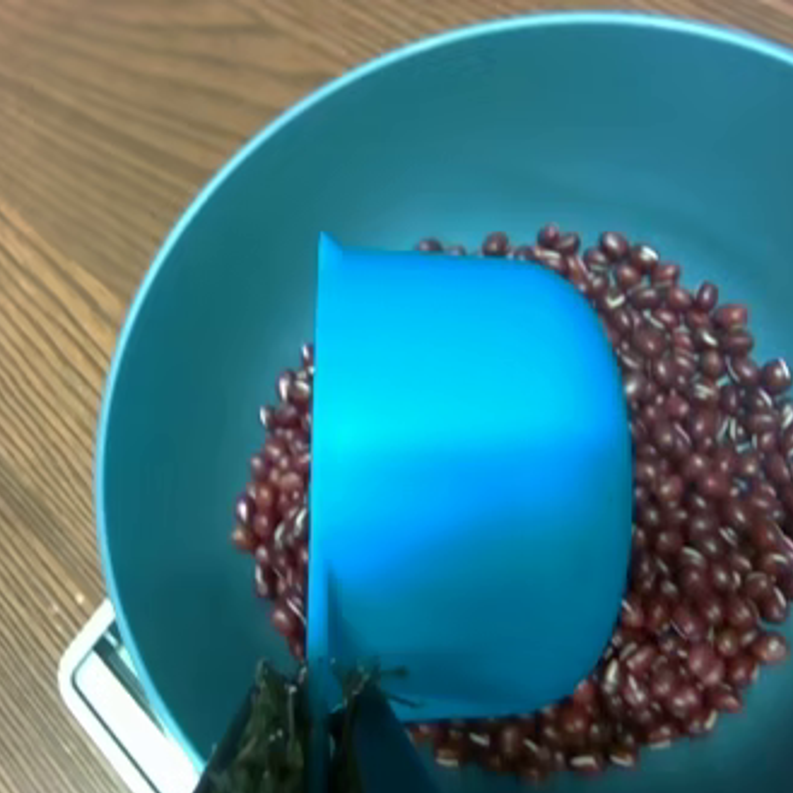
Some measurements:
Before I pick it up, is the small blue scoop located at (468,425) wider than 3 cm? yes
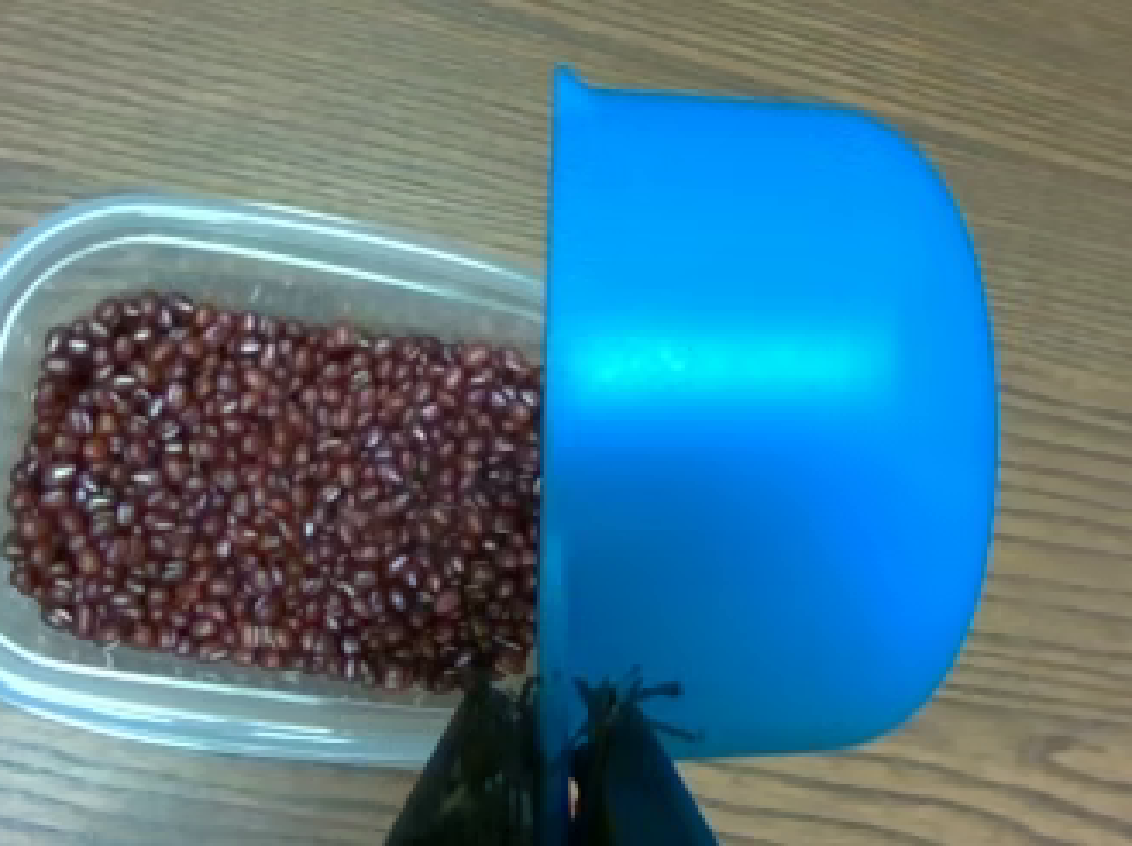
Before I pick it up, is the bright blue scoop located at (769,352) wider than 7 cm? no
